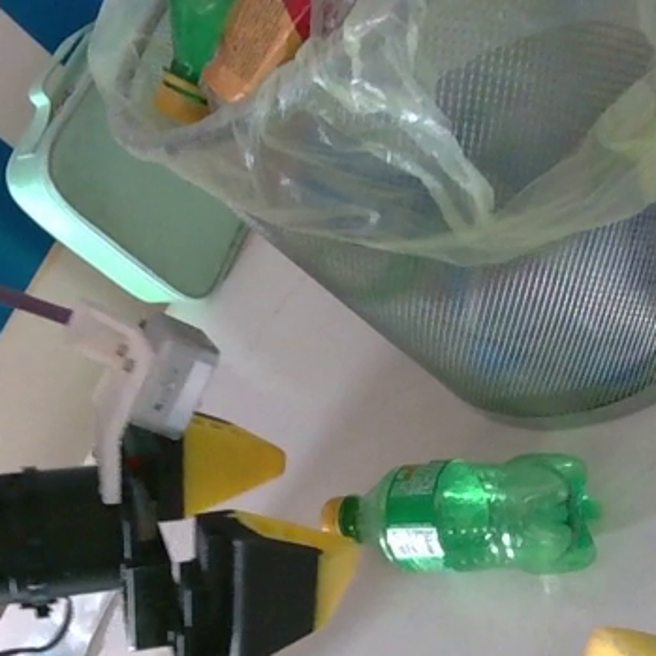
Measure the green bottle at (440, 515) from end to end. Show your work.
Physical size ≈ 15.9 cm
Edge pixels: (322, 515), (596, 515)
Size in the image = 596 − 322 = 274 px
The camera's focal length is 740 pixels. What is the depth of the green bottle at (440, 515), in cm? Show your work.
Depth = focal length × physical size / size in the image = 740 × 15.9 / 274 = 42.9 cm
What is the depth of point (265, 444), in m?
0.401
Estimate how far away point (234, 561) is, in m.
0.274
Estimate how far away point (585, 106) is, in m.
0.259
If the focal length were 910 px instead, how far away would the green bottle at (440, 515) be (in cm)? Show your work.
Depth = focal length × physical size / size in the image = 910 × 15.9 / 274 = 52.8 cm
